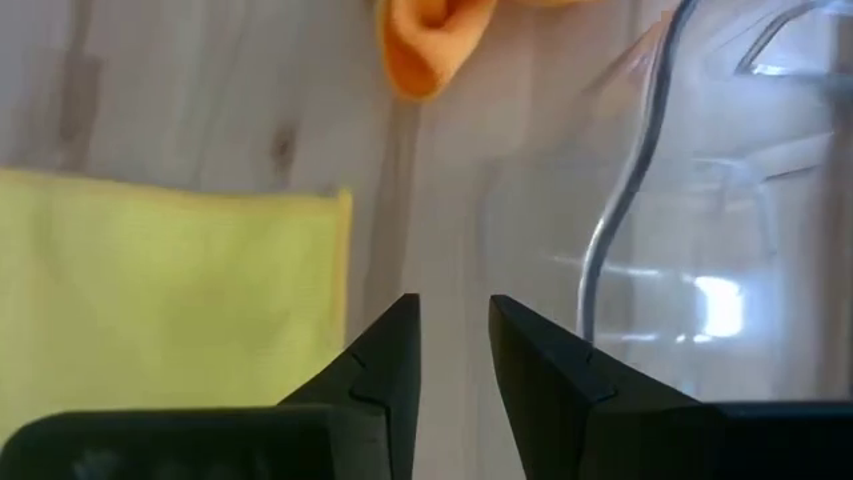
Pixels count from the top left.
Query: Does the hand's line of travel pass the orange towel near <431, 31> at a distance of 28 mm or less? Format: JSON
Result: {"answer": false}
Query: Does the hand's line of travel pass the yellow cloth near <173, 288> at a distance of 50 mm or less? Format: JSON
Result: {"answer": false}
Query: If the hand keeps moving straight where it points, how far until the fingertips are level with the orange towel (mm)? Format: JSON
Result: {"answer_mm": 38}
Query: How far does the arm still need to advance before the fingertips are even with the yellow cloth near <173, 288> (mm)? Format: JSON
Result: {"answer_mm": 35}
